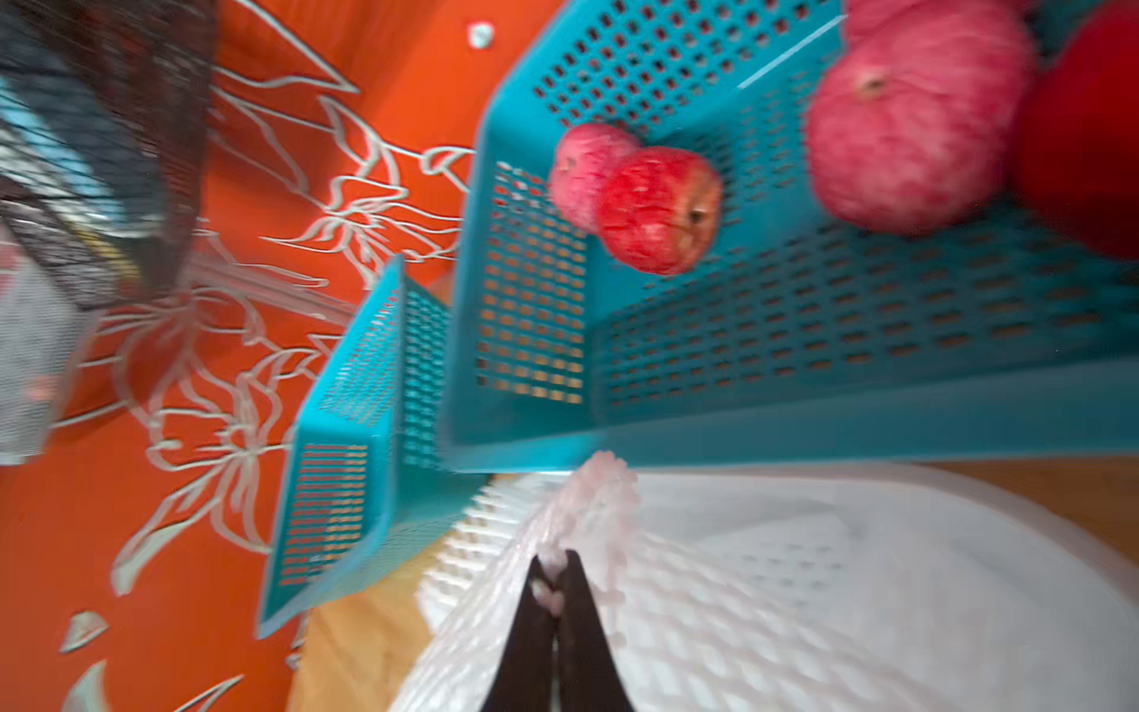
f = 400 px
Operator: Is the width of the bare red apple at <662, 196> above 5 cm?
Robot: Yes.
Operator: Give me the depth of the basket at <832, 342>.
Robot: 18.3 cm.
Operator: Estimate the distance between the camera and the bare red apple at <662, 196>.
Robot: 21.0 cm.
